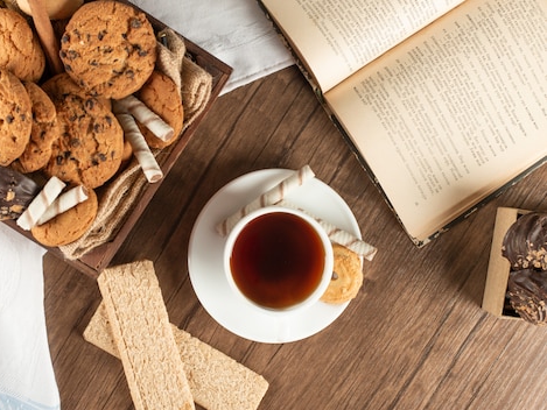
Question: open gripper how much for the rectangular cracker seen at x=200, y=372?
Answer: I'd say 0.045 m.

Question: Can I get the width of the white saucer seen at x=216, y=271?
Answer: It measures about 0.138 m.

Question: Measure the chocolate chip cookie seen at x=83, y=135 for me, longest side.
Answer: Probably 0.081 m.

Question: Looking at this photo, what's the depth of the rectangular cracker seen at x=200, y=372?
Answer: Maybe 0.848 m.

